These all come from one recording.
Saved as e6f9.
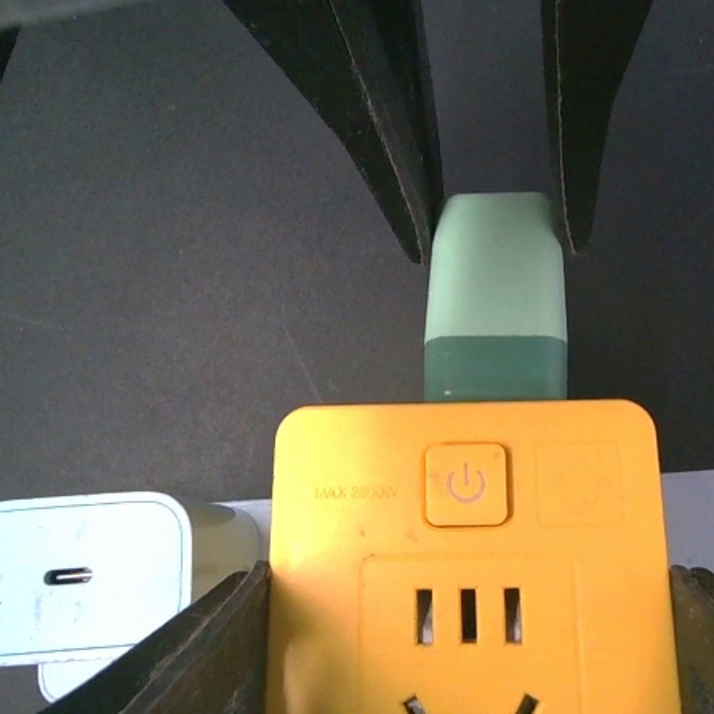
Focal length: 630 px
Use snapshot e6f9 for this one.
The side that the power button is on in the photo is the right.
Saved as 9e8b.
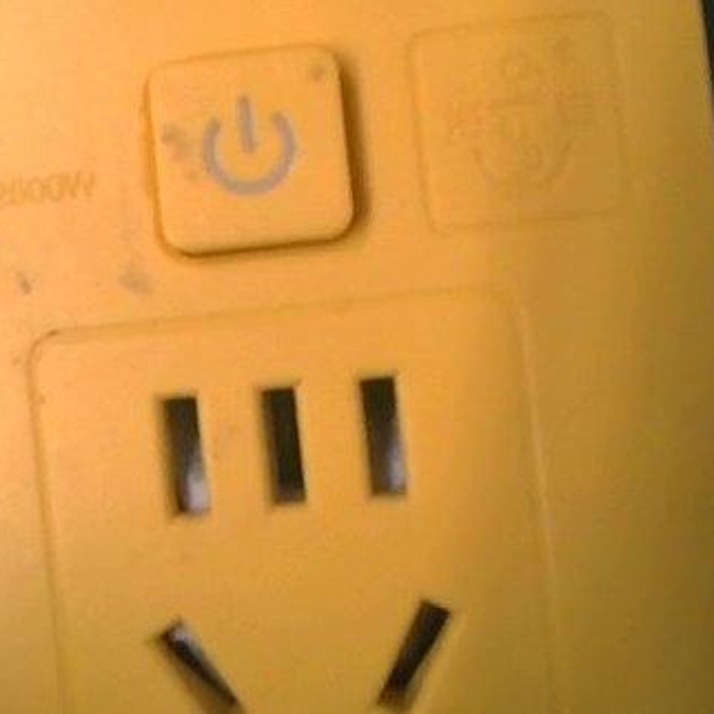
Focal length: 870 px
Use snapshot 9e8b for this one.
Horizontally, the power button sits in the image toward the left.
